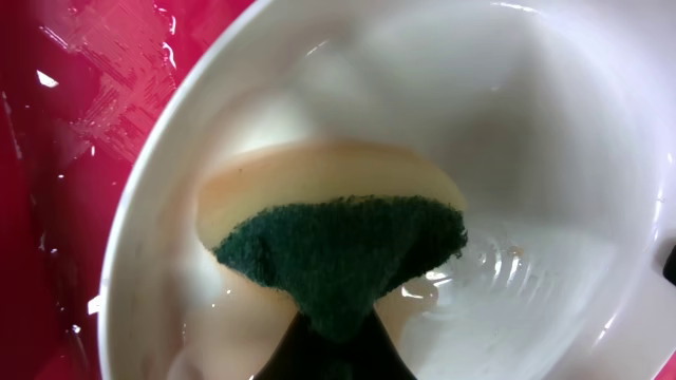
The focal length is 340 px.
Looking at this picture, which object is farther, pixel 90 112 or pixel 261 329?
pixel 261 329

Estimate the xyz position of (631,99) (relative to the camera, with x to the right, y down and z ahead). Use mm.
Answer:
(85, -27, 98)

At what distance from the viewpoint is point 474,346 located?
12.1cm

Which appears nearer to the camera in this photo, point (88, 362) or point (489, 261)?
point (88, 362)

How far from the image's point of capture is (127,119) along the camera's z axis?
2.83 inches

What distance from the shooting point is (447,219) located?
99mm

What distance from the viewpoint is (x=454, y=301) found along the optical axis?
0.113 meters

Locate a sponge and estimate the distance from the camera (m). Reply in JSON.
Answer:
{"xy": [336, 245], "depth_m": 0.073}

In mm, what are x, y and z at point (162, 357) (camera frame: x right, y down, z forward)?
(-46, 43, 88)

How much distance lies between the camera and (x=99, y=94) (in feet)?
0.227

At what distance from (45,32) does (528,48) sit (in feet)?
0.348

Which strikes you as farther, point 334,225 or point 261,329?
point 261,329

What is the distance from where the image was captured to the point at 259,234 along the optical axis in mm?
75

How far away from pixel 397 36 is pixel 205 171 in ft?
0.176

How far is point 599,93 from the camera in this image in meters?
0.096

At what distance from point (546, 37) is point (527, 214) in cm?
5.2

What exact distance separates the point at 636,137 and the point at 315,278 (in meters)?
0.107

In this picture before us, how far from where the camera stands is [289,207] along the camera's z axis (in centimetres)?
7.5
